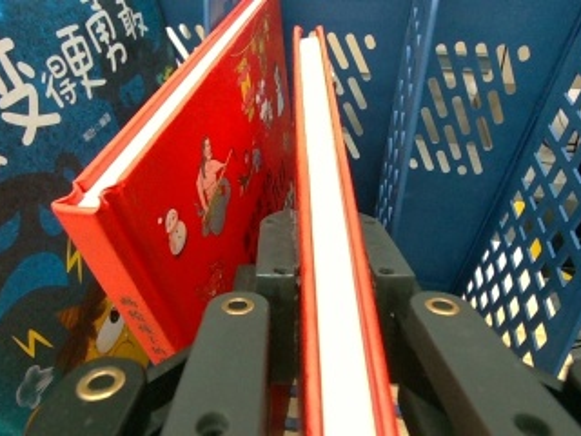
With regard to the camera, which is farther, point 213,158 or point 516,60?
point 516,60

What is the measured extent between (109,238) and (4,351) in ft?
0.318

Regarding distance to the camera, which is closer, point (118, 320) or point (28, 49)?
point (28, 49)

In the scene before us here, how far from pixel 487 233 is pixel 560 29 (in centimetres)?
13.5

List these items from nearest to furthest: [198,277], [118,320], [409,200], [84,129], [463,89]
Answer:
1. [198,277]
2. [84,129]
3. [118,320]
4. [463,89]
5. [409,200]

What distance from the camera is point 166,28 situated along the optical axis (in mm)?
239

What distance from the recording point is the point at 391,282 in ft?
0.254

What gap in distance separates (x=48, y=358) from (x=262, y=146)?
0.417ft

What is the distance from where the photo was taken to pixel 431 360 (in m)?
0.061

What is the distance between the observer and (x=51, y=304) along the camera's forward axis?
6.22 inches

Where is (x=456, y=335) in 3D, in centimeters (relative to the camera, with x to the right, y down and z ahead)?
(2.6, 1.8, 6.2)

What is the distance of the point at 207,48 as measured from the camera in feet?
0.453

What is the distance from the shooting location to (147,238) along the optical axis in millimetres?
92

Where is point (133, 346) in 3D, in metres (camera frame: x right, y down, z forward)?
(-0.086, 0.070, 0.214)

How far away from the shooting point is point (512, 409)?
0.048 meters

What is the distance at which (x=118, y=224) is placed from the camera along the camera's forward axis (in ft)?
0.269

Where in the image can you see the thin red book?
(333, 273)

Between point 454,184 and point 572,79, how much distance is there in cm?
9.4
